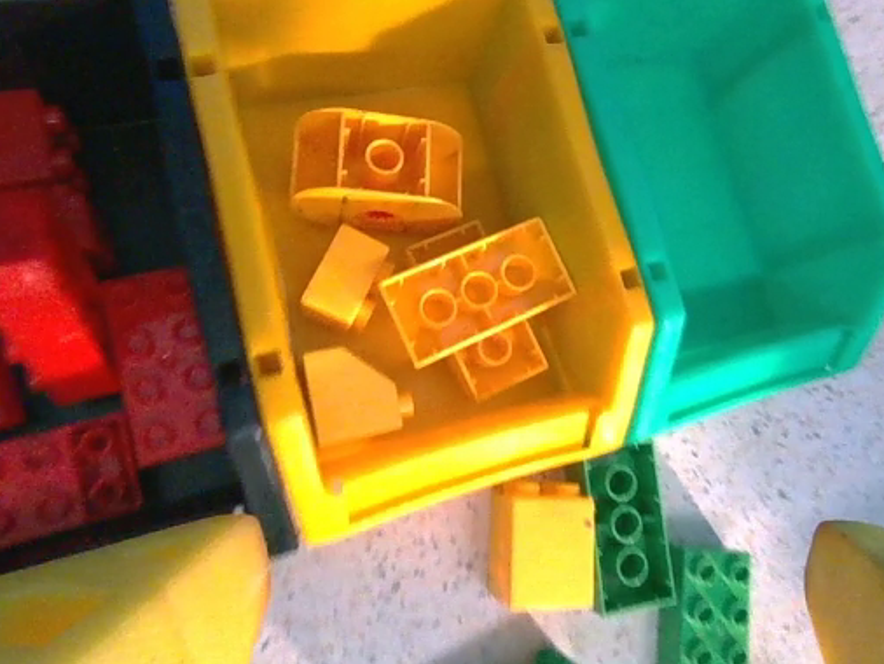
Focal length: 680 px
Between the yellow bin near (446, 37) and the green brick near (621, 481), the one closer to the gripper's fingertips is the green brick.
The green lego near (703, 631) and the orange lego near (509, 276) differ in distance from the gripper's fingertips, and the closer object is the orange lego.
